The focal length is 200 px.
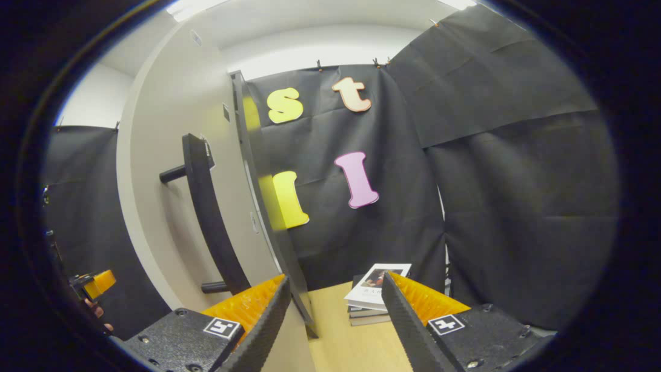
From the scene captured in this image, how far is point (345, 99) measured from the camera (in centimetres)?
102.1

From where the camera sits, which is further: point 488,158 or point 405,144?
point 405,144

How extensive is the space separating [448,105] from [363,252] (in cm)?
94.6

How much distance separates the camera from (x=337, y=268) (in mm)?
919

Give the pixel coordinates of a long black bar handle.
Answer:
(207, 215)

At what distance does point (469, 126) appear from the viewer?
66.2 cm

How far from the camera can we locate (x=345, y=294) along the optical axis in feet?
2.189

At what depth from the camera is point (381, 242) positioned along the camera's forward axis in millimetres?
946

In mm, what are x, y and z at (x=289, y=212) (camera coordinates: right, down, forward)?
(-204, 146, 937)

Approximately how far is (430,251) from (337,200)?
0.630 meters

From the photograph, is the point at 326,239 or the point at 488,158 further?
the point at 326,239

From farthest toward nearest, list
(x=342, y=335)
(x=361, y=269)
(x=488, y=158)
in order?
(x=361, y=269)
(x=488, y=158)
(x=342, y=335)

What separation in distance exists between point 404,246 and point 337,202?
45.6cm

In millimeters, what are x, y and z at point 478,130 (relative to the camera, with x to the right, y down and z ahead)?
(628, -288, 622)

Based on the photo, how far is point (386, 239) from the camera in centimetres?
94.8

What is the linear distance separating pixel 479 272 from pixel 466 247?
178mm

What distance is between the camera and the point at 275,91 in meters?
0.997

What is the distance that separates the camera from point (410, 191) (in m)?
0.971
